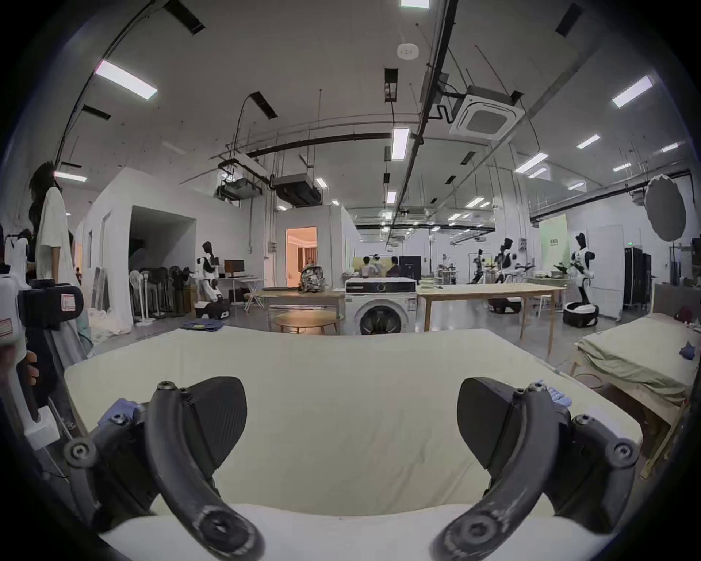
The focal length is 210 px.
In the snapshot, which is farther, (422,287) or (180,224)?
(180,224)

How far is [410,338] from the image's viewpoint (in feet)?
3.59

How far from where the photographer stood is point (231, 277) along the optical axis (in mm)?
5210

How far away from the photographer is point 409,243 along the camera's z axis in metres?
8.31

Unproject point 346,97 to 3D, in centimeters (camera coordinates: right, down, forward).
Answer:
(-10.2, -461.3, 390.1)

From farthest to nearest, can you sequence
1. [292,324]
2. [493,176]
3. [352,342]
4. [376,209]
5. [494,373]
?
[376,209]
[493,176]
[292,324]
[352,342]
[494,373]

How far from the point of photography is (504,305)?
3.42 metres

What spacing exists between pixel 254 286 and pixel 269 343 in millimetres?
5596

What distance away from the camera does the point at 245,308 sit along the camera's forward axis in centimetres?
450.4

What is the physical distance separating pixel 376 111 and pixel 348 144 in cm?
195.8

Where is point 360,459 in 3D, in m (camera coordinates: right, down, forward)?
(0.022, 0.379, 0.334)

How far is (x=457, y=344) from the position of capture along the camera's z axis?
3.018ft

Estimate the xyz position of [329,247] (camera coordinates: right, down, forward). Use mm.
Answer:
(-672, -1102, 6725)

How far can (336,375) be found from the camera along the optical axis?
2.380 ft

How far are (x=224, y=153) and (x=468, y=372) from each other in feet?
20.83

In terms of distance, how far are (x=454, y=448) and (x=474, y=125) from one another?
396.6 cm

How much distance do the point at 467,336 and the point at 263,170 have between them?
525.0cm

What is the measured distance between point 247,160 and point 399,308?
4.41 meters

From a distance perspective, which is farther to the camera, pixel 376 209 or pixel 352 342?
pixel 376 209

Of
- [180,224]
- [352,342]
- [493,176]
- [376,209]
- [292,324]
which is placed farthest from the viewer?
[376,209]

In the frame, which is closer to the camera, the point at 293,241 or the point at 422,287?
the point at 422,287

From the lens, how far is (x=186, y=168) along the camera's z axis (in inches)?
216.90

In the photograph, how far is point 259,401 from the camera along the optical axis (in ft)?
1.73
